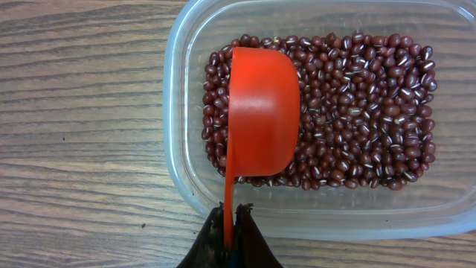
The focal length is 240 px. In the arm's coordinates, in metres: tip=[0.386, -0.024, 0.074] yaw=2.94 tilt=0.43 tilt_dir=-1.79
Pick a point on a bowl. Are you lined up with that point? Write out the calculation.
Bowl: at (341, 213)
Spot straight below the gripper: (235, 180)
Offset right in the image: about 0.077 m
Offset up in the image: about -0.024 m
Image right, in the arm's axes = (cos(yaw), sin(yaw)) = (cos(2.94), sin(2.94)) = (-0.980, 0.200)
Image up, in the arm's axes = (-sin(yaw), cos(yaw)) = (-0.200, -0.980)
Move = offset right * image right + offset up * image up = 0.077 * (-0.980, 0.200) + (-0.024) * (-0.200, -0.980) = (-0.071, 0.039) m
Goal = tip + move = (0.386, -0.024) + (-0.071, 0.039) = (0.315, 0.015) m
Distance to move = sqrt((-0.071)^2 + 0.039^2) = 0.081 m
Lined up (within 0.02 m)? 0.081 >= 0.02, so no
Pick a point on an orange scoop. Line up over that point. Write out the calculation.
Orange scoop: at (263, 105)
Spot straight below the gripper: (235, 180)
Offset right in the image: about 0.010 m
Offset up in the image: about 0.046 m
Image right, in the arm's axes = (cos(yaw), sin(yaw)) = (cos(2.94), sin(2.94)) = (-0.980, 0.200)
Image up, in the arm's axes = (-sin(yaw), cos(yaw)) = (-0.200, -0.980)
Move = offset right * image right + offset up * image up = 0.010 * (-0.980, 0.200) + 0.046 * (-0.200, -0.980) = (-0.019, -0.043) m
Goal = tip + move = (0.386, -0.024) + (-0.019, -0.043) = (0.367, -0.067) m
Distance to move = sqrt((-0.019)^2 + (-0.043)^2) = 0.047 m
Lined up before the move (within 0.02 m)? 0.047 >= 0.02, so no
